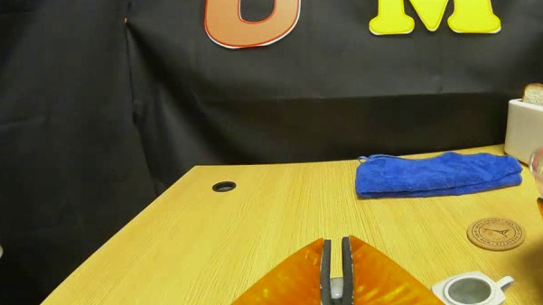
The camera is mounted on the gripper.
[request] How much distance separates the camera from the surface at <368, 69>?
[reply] 58.4 cm
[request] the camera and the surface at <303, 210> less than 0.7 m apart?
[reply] yes
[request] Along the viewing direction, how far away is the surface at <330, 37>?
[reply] 59.3 cm
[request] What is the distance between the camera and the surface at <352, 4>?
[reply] 55.8 cm
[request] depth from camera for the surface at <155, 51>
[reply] 70.9 cm
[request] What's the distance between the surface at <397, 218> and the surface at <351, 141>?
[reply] 29.5 cm
